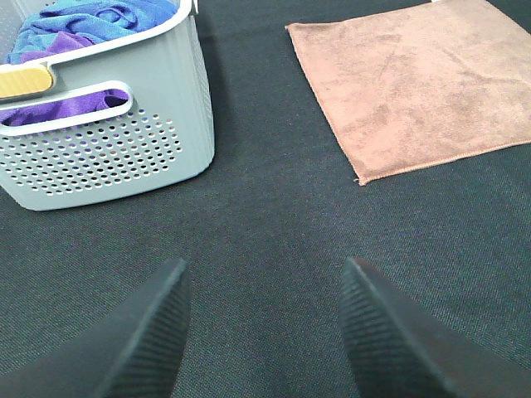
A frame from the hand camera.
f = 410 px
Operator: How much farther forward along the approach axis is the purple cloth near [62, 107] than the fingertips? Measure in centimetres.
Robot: It's 27 cm.
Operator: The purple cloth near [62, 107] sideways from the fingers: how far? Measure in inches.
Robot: Around 7 in to the left.
